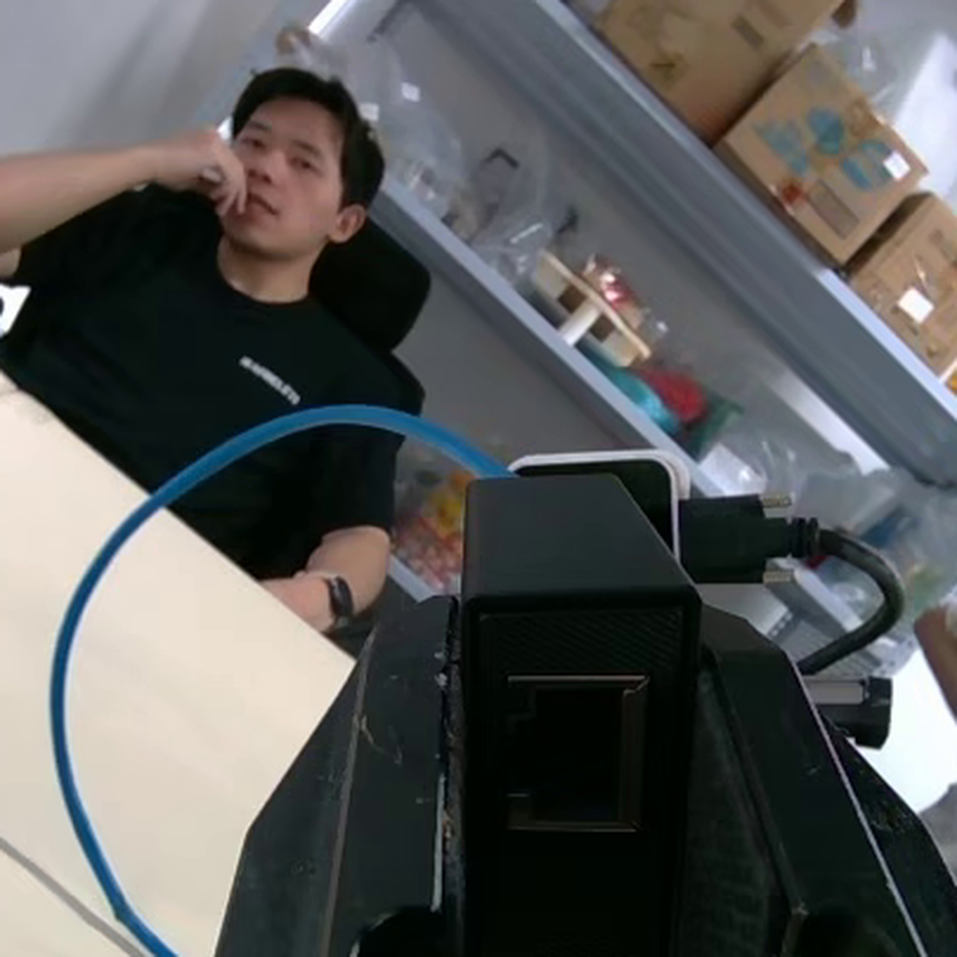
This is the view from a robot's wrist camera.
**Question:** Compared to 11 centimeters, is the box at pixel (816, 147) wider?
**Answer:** Yes.

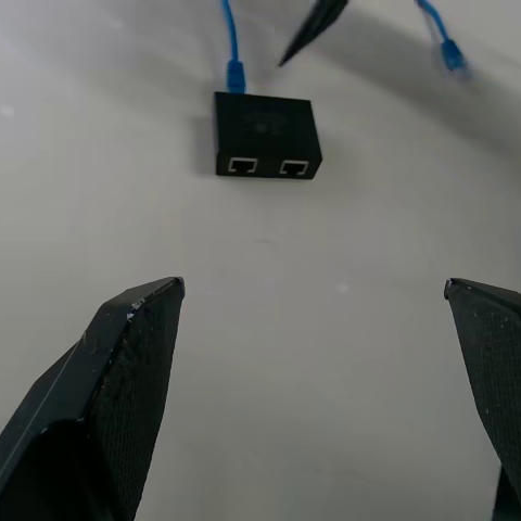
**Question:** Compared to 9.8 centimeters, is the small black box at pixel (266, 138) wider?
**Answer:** No.

